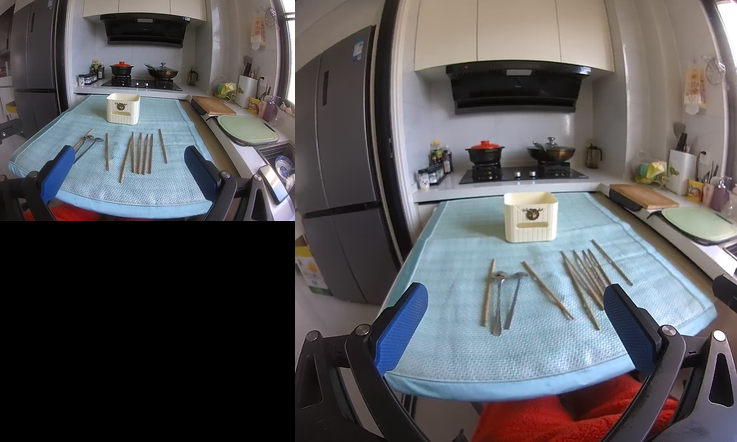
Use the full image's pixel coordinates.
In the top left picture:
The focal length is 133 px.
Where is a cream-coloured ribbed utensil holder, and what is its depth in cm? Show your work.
Location: (123, 111)
Opposite edges: (106, 107), (139, 109)
Size in pixels = sqrt((139 - 106)**2 + (109 - 107)**2) = 33 px
Actual size ~ 16.3 cm
Depth = focal length * actual size / size in pixels = 133 * 16.3 / 33 = 65.7 cm
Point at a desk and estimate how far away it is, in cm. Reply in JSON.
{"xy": [49, 145], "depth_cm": 47.1}
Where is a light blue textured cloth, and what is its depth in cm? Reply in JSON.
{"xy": [152, 186], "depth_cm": 32.3}
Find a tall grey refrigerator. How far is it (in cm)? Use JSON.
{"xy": [34, 60], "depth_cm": 107.6}
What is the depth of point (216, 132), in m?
0.517
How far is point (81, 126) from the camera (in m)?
0.642
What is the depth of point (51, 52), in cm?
101.9
